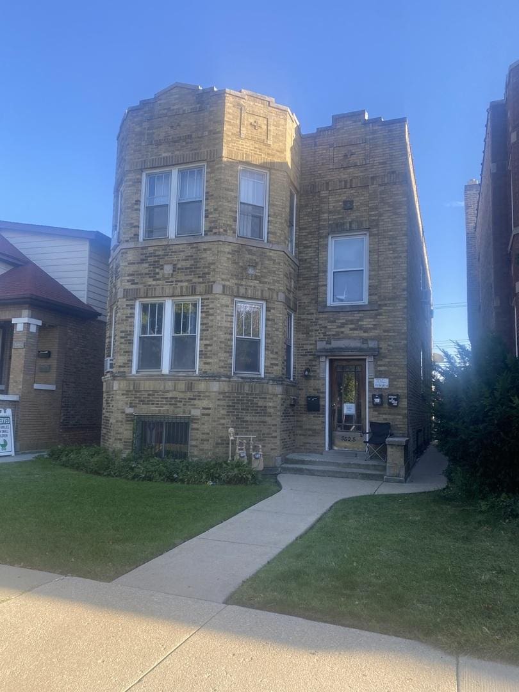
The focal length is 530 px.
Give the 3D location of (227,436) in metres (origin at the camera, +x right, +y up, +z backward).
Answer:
(-0.67, -1.87, -10.90)

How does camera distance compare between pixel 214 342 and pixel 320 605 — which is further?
pixel 214 342

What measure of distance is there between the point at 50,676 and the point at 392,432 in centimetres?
913

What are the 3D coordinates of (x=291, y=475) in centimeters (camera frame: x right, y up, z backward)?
(66, -265, -1083)

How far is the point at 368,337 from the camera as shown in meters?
11.9

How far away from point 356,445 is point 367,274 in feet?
12.9

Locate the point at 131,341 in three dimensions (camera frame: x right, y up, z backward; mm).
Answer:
(-2849, 107, -11742)

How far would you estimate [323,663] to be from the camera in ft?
10.8

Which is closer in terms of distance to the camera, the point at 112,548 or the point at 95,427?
the point at 112,548

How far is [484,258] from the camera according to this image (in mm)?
16297

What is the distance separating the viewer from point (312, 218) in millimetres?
12945

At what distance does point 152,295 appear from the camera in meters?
11.7

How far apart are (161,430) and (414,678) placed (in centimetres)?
875

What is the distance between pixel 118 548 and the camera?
18.2 feet

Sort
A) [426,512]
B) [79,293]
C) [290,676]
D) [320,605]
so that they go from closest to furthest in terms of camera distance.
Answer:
[290,676], [320,605], [426,512], [79,293]

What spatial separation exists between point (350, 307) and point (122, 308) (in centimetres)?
519

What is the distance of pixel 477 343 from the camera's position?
8766mm

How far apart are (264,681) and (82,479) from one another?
24.5ft

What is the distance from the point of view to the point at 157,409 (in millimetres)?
11273

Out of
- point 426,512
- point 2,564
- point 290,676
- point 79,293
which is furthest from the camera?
point 79,293

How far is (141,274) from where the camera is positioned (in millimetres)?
11875

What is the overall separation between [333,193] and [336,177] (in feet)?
1.34

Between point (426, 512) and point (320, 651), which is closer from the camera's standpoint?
point (320, 651)
